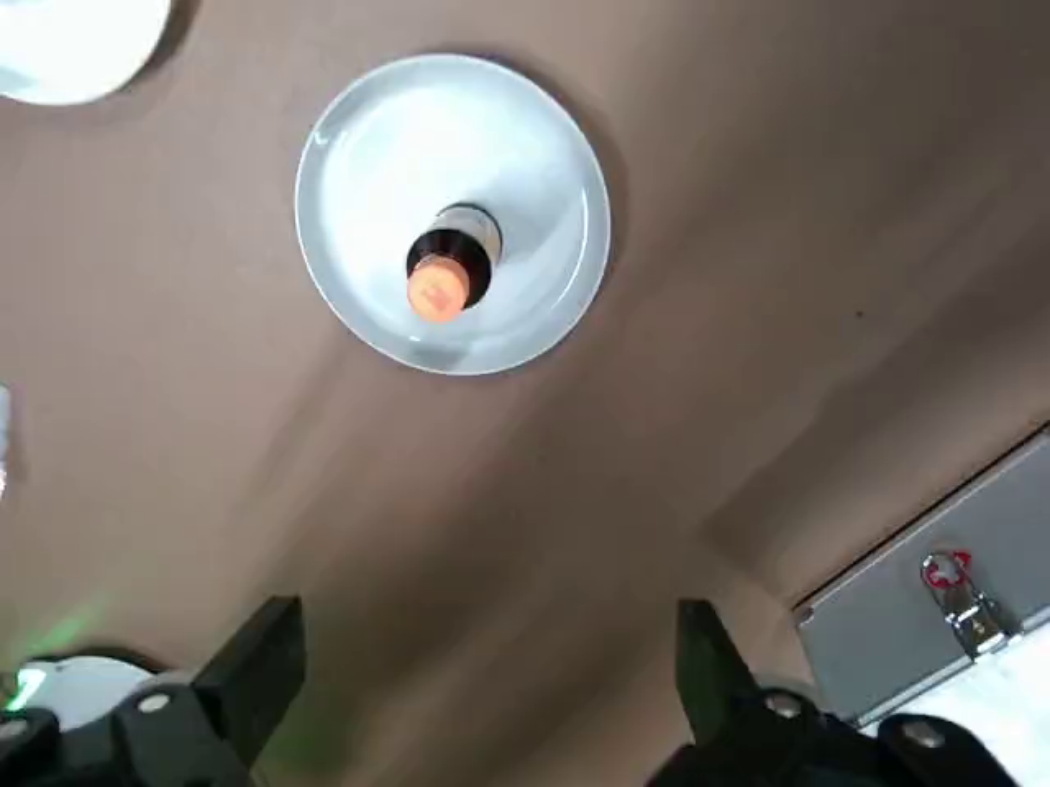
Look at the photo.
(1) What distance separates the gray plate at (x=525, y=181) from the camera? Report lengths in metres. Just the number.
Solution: 0.367
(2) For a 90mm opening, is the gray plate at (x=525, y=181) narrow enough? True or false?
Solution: False.
